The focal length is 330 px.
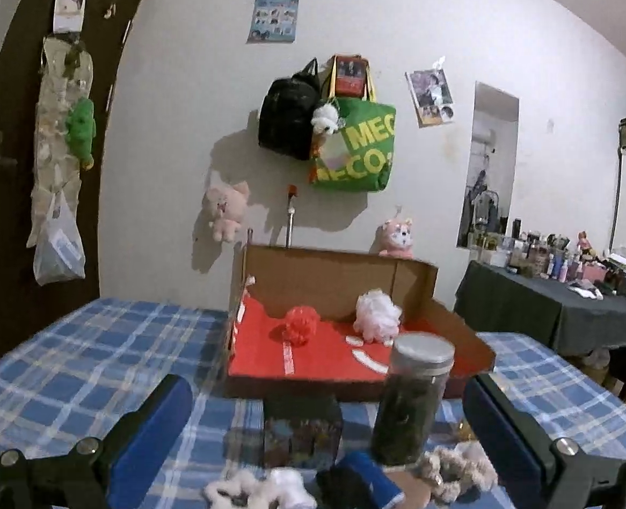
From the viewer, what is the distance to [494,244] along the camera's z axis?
58.56 inches

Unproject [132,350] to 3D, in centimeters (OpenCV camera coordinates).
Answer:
(-26.9, 13.5, 41.9)

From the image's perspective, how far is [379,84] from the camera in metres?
1.352

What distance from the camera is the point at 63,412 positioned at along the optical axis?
0.253 metres

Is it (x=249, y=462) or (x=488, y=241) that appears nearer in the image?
(x=249, y=462)

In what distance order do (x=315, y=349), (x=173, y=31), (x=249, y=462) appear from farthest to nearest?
(x=173, y=31) > (x=315, y=349) > (x=249, y=462)

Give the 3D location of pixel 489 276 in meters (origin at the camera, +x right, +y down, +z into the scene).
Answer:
(0.798, 0.086, 1.336)

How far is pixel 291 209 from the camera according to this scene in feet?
4.519

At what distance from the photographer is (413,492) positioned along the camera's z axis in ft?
0.727

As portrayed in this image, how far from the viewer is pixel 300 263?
598mm

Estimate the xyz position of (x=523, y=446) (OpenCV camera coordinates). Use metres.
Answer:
(0.053, 0.047, 0.060)

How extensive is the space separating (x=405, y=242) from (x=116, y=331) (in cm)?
119.1

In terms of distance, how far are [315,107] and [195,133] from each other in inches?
22.15

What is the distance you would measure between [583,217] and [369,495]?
216.6 centimetres

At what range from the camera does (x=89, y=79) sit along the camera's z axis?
98.9cm

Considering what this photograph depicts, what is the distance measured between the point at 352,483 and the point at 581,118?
2.308m

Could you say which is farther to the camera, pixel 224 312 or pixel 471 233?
pixel 471 233

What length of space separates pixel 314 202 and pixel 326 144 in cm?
30.0

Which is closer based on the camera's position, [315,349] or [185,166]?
[315,349]

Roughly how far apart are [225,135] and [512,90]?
1.496m

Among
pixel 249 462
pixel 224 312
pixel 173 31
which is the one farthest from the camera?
pixel 173 31

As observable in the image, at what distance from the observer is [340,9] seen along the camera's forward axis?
49.84 inches

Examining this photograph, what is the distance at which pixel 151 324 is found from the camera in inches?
20.23
